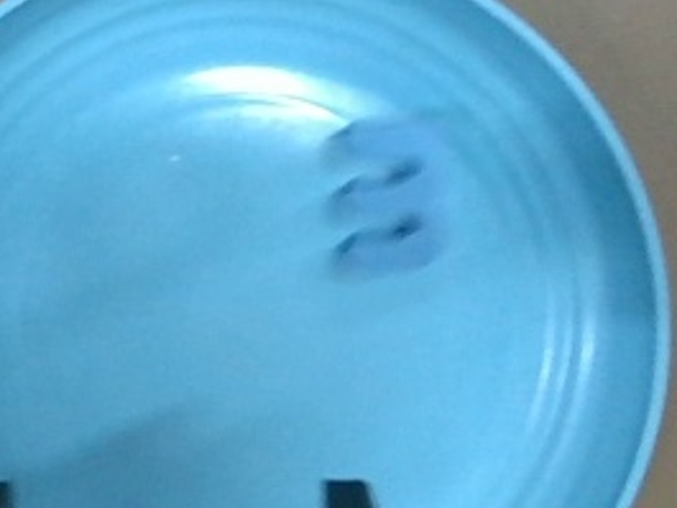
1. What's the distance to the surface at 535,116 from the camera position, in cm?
23.9 cm
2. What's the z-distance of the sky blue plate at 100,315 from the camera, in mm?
242 mm
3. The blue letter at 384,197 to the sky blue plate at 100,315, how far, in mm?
76 mm
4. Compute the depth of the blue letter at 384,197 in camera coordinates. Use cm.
24.5 cm
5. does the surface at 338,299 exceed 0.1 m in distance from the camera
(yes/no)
Yes
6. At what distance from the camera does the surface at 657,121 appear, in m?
0.260 m
